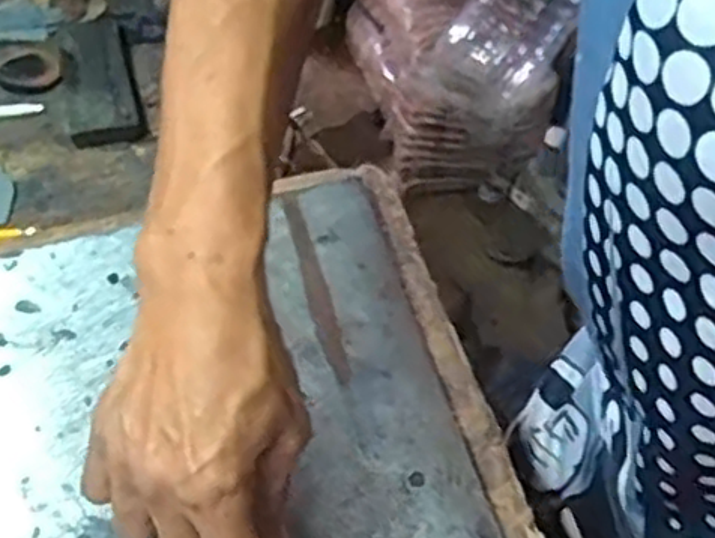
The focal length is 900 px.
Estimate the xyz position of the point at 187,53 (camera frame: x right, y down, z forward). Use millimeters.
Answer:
(-74, -93, 378)

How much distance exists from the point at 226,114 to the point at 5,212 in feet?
0.98

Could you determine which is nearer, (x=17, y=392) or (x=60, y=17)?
(x=17, y=392)

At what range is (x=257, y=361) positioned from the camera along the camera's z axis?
353mm

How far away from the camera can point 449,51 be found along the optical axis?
5.688ft

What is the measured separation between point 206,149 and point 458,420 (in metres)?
0.20

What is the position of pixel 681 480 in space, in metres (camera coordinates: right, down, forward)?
(0.110, 0.073, 0.334)

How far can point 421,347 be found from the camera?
1.649 ft

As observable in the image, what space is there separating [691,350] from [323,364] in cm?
23.8

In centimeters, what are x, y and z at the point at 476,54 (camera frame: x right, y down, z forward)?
(22.0, -40.8, 174.1)

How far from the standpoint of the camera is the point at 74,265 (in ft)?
1.75

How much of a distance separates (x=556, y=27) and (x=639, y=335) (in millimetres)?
1564

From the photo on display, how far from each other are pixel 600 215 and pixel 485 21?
1.50 metres

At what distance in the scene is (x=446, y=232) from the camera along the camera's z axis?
185.7 cm

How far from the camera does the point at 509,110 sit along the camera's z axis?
178.6 centimetres

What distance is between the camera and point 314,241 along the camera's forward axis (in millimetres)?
541

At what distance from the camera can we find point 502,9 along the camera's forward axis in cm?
173.2

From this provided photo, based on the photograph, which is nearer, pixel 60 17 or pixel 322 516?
pixel 322 516

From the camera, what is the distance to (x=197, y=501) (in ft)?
1.13

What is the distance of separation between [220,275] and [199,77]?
87 mm
